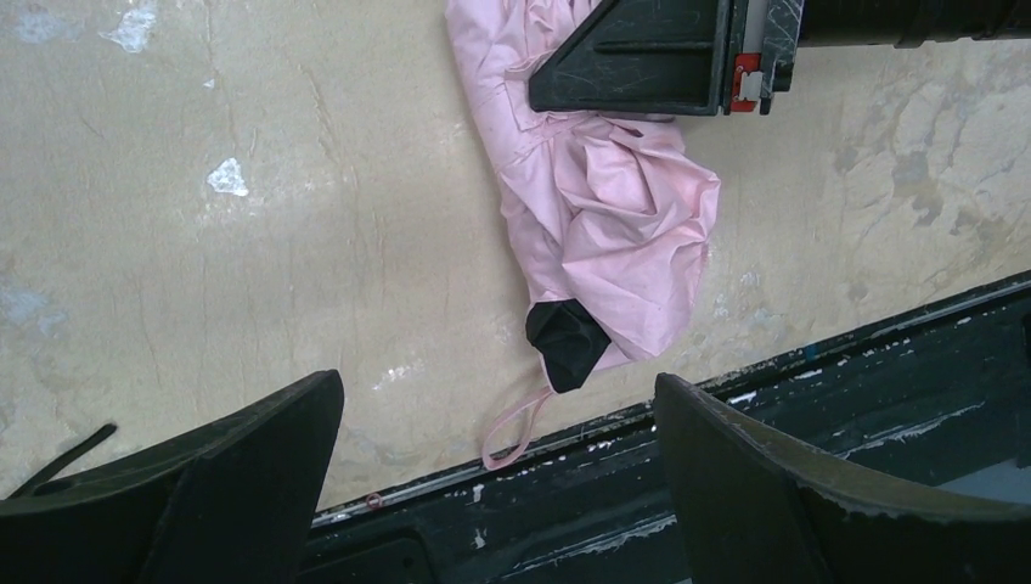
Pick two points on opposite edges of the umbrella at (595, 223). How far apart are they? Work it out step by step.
True size ≈ 9.5 cm
Edges: (508, 231), (715, 214)
Size in the image = sqrt((715 - 508)^2 + (231 - 214)^2) = 208 px
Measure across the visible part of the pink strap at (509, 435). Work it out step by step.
True size ≈ 4.8 cm
Edges: (492, 470), (529, 396)
Size in the image = sqrt((529 - 492)^2 + (470 - 396)^2) = 83 px
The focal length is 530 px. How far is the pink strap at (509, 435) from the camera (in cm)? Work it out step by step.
Distance = focal length * true size / size in the image = 530 * 4.8 / 83 = 30.7 cm
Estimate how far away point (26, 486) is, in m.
0.25
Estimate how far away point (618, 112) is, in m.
0.22
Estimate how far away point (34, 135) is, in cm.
22.6
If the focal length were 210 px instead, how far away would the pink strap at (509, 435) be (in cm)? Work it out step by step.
Distance = focal length * true size / size in the image = 210 * 4.8 / 83 = 12.1 cm
